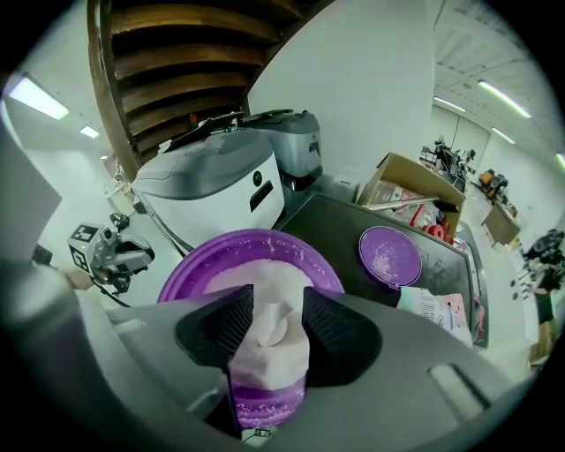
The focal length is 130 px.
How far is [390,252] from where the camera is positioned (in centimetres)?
25.4

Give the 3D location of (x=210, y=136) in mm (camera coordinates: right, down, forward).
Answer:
(-207, -256, 332)

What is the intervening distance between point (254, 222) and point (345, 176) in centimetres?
77.7

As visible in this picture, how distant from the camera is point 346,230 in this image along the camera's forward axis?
33.2 centimetres

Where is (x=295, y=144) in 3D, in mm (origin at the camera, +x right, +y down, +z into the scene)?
(93, -484, 757)

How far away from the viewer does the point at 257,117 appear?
2.327 ft

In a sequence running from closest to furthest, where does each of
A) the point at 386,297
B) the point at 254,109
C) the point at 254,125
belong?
the point at 386,297, the point at 254,125, the point at 254,109

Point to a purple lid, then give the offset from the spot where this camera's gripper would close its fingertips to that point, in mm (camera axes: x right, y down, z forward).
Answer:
(390, 256), offset (258, 25, 142)

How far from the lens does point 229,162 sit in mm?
335

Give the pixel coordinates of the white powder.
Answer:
[265, 269]

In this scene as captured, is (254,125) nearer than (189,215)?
No

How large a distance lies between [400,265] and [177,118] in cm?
177.5

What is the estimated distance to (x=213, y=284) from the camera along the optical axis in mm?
148

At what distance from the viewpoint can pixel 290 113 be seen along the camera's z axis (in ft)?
2.586

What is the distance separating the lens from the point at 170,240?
1.634 feet

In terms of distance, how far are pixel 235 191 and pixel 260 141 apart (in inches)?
8.37

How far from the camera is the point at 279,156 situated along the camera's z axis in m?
0.824

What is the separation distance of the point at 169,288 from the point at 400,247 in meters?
0.430

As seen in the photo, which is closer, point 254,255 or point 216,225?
point 254,255
